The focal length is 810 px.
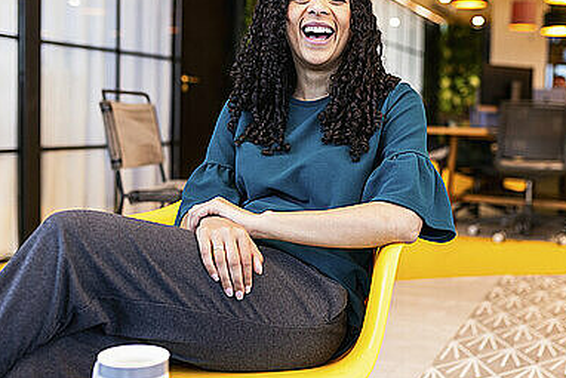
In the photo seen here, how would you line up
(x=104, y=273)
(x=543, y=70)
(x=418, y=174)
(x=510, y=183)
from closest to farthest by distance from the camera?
(x=104, y=273) → (x=418, y=174) → (x=510, y=183) → (x=543, y=70)

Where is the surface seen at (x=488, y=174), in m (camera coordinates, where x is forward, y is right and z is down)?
(6.42, 1.65, -0.12)

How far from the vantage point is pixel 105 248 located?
4.05ft

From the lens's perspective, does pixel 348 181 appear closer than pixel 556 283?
Yes

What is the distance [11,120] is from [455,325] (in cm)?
260

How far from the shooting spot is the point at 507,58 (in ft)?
36.1

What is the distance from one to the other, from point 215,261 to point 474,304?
2.74 m

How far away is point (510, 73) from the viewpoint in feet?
23.4

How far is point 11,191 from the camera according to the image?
4.49 metres

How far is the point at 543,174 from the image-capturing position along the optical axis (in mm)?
5767

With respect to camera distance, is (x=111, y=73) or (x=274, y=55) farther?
(x=111, y=73)

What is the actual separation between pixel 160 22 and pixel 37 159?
1667mm

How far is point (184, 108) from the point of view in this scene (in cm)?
616

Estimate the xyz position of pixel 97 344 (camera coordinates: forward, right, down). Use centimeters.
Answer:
(126, -28, 24)

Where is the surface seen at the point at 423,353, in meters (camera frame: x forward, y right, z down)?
(2.98, 0.52, 0.61)

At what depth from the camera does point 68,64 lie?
4.86 metres

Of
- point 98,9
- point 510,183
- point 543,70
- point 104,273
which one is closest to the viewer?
point 104,273

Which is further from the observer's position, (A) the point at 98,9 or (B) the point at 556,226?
(B) the point at 556,226

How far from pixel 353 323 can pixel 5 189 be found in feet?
11.0

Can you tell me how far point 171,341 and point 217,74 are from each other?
5462mm

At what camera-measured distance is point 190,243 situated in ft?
4.30

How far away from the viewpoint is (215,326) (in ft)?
4.29

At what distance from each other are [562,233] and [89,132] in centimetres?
330
